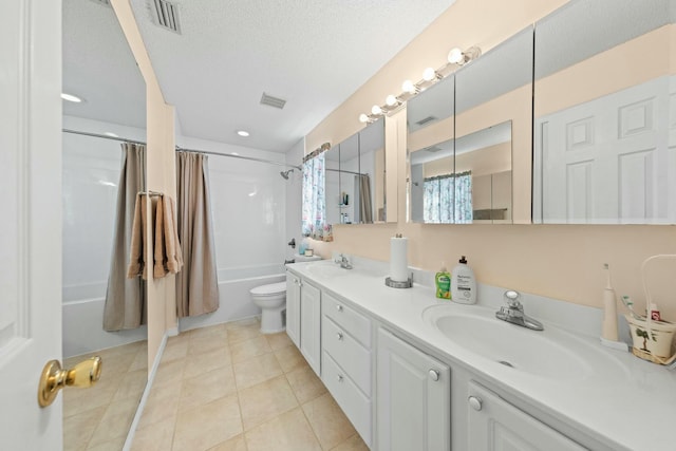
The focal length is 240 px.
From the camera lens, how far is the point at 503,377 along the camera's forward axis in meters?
0.61

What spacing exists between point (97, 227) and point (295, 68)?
1539 millimetres

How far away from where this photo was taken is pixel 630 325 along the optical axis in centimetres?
71

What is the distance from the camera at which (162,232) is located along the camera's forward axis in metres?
1.90

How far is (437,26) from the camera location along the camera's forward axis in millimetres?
1336

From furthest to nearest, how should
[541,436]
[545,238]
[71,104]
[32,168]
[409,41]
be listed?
[409,41]
[545,238]
[71,104]
[541,436]
[32,168]

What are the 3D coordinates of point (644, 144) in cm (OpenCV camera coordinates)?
(94, -25, 72)

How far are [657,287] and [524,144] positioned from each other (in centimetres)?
62

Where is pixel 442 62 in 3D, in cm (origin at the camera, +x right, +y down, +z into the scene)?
(59, -92, 133)

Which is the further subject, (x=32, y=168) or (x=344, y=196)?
(x=344, y=196)

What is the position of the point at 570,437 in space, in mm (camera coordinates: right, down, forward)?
(499, 455, 504)

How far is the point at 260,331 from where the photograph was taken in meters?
2.57

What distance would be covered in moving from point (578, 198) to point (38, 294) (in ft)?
4.76

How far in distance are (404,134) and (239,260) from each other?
2.92 metres

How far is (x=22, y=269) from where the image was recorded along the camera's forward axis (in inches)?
14.2

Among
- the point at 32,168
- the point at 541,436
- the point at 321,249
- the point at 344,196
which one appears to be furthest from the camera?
the point at 321,249

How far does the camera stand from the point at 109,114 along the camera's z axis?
1.02 metres

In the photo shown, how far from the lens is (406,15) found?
1.31 m

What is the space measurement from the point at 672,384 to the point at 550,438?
0.37 metres

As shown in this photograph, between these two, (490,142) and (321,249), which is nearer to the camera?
(490,142)

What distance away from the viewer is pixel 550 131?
901 mm

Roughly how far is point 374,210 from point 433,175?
54cm

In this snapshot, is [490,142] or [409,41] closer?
[490,142]
